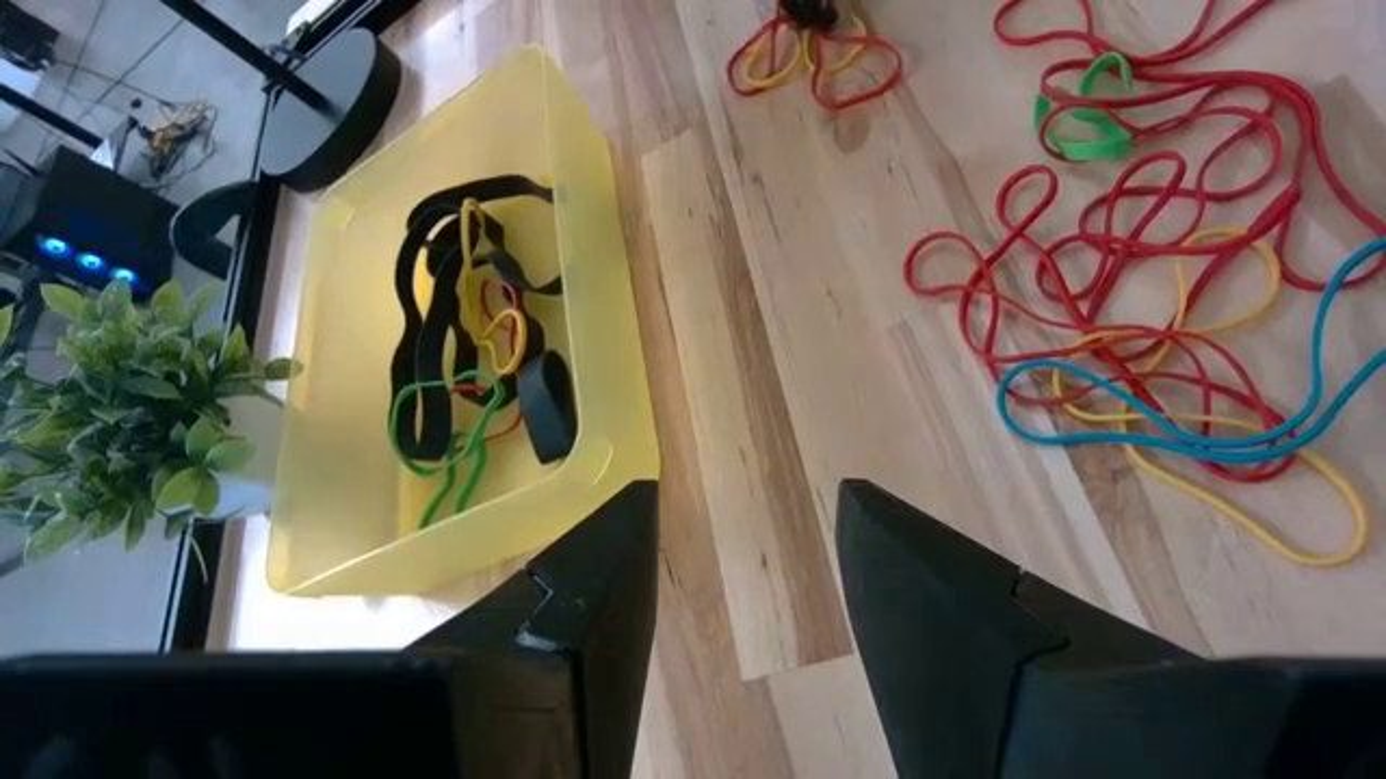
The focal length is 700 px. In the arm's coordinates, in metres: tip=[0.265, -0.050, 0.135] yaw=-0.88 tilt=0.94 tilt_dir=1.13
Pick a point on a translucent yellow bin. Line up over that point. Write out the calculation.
Translucent yellow bin: pixel (330, 487)
Going straight down, the gripper lands at: (966, 634)
Offset right in the picture ≈ -0.295 m
Offset up in the picture ≈ 0.088 m
Picture right, in the arm's axes = (cos(yaw), sin(yaw)) = (cos(-0.88), sin(-0.88)) = (0.637, -0.771)
Picture up, in the arm's axes = (-sin(yaw), cos(yaw)) = (0.771, 0.637)
Move = offset right × picture right + offset up × picture up = -0.295 × (0.637, -0.771) + 0.088 × (0.771, 0.637) = (-0.120, 0.284) m
Target = tip + move = (0.265, -0.050) + (-0.120, 0.284) = (0.145, 0.234) m
Distance to move = √((-0.120)² + 0.284²) = 0.308 m
Lined up to begin with (within 0.02 m)? 0.308 ≥ 0.02, so no
